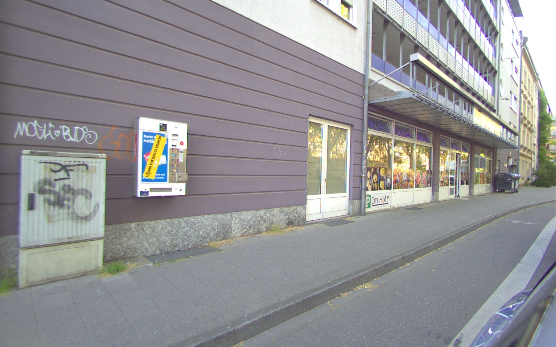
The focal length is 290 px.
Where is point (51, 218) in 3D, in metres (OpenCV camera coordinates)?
(-2.41, 0.50, 3.10)

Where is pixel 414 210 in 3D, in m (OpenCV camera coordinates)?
(4.70, 1.29, 9.66)

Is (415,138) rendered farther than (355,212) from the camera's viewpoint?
Yes

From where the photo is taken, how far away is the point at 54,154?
3120 mm

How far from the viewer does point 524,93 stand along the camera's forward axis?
31.4 metres

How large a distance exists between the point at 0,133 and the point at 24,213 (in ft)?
2.92

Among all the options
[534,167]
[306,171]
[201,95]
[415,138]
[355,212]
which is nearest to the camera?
[201,95]

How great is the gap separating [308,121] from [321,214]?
2.26 metres

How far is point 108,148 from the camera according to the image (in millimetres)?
3777

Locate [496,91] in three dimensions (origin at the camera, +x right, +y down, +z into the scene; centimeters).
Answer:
(1630, -555, 2110)

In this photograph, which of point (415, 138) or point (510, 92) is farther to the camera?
point (510, 92)

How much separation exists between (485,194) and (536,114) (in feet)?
107

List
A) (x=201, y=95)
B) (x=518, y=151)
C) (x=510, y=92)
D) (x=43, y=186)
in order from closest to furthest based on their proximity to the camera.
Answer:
(x=43, y=186) < (x=201, y=95) < (x=510, y=92) < (x=518, y=151)

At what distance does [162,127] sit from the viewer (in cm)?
394

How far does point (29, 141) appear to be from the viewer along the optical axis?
321cm

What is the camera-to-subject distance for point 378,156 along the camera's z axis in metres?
28.0

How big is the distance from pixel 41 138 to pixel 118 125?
0.83m

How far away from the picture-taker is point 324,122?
280 inches

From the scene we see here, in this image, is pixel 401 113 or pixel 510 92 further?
pixel 510 92

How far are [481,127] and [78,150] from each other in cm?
1471

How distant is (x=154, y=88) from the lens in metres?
4.15

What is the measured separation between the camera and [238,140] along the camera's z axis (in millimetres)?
5199

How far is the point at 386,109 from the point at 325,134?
3.17m
